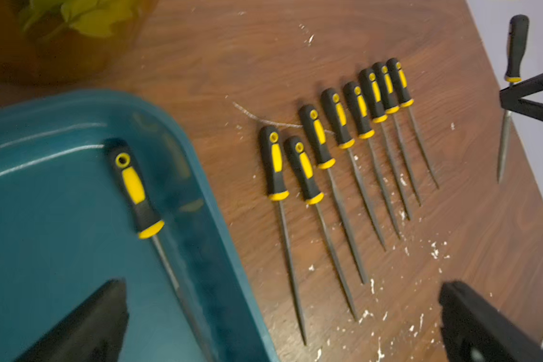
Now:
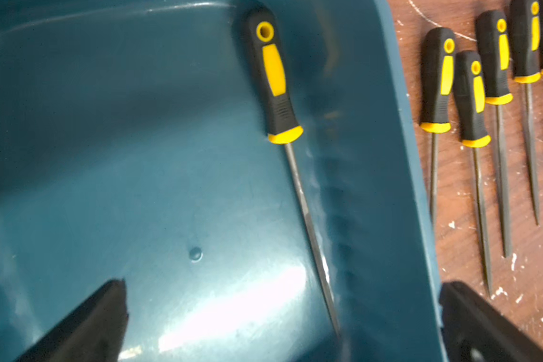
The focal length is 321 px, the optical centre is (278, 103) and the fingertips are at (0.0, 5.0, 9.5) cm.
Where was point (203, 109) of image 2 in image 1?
[83, 224]
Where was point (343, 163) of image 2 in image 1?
[200, 241]
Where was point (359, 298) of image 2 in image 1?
[237, 349]
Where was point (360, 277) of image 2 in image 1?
[234, 331]
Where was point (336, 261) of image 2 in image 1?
[209, 322]
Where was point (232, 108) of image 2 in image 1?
[108, 217]
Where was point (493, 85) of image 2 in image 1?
[319, 155]
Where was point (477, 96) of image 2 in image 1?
[305, 167]
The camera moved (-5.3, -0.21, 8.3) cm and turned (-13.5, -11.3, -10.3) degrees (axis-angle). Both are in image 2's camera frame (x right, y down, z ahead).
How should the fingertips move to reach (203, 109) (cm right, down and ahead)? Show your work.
Match in image 1: (83, 224)
Lens distortion: small
With the camera's turn undone = (83, 224) rotated by (13.5, 11.3, 10.3) degrees = (158, 110)
Parallax in x = 158 - 203 = -45 px
Pixels from centre = 158 - 278 = -120 px
Depth = (focal length * move right - pixels from centre * move ahead) / parallax = (321 * (-5.3) - (-120) * 8.3) / (-45) = (-1701.3 - (-996)) / (-45) = -705.3 / (-45) = 15.7 cm
Right of the camera = (x - centre x) * depth / focal length = (203 - 278) * 15.7 / 321 = -3.7 cm
Down from the camera = (y - centre y) * depth / focal length = (109 - 103) * 15.7 / 321 = 0.3 cm
From the fingertips = (right, down, depth) - fingertips = (-3.7, 0.3, 15.7) - (0.0, 5.0, 9.5) = (-3.7, -4.7, 6.2) cm
Between the fingers? no
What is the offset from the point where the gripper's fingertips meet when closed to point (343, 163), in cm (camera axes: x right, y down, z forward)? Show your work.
Match in image 1: (200, 241)
Lens distortion: small
With the camera's turn undone = (200, 241) rotated by (13.5, 11.3, 10.3) degrees = (253, 147)
Parallax in x = 253 - 343 = -90 px
Pixels from centre = 253 - 278 = -25 px
Depth = (focal length * move right - pixels from centre * move ahead) / parallax = (321 * (-5.3) - (-25) * 8.3) / (-90) = (-1701.3 - (-207.5)) / (-90) = -1493.8 / (-90) = 16.6 cm
Right of the camera ~ 3.3 cm
Down from the camera ~ 2.9 cm
From the fingertips = (right, down, depth) - fingertips = (3.3, 2.9, 16.6) - (0.0, 5.0, 9.5) = (3.3, -2.1, 7.1) cm
Between the fingers? no
